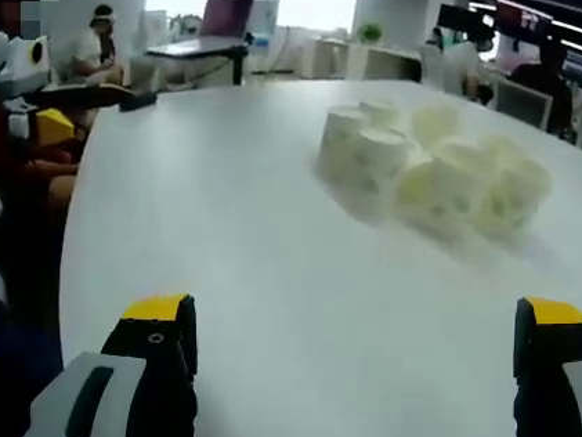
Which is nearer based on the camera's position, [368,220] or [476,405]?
[476,405]

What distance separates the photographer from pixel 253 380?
0.162 m

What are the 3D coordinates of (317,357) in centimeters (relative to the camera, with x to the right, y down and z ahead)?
(1.3, 9.1, 17.6)

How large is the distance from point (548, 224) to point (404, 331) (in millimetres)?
279

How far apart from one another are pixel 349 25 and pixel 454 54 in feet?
11.636

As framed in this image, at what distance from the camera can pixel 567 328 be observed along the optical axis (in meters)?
0.058

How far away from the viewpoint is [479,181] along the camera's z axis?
221mm

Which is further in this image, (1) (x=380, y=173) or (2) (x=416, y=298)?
(1) (x=380, y=173)

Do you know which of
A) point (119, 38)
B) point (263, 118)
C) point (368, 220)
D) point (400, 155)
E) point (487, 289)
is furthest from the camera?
point (119, 38)

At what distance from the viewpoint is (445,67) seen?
166.6cm

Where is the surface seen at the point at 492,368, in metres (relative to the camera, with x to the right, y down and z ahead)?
(0.131, 0.115, 0.151)

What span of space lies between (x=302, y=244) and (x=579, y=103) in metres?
2.343

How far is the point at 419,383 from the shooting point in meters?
0.154

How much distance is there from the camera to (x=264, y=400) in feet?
0.497

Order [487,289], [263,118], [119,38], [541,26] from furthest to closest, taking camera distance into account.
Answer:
[119,38], [541,26], [263,118], [487,289]

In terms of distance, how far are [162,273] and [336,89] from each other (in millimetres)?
763

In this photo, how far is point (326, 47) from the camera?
12.960 feet

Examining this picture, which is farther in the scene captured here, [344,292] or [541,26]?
[541,26]

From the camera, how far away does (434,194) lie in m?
0.256

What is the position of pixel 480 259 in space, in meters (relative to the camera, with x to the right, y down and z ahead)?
(0.180, 0.047, 0.242)

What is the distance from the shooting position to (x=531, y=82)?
132.0 cm

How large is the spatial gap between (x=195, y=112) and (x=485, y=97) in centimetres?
207.8

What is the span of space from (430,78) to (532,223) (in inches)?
84.11
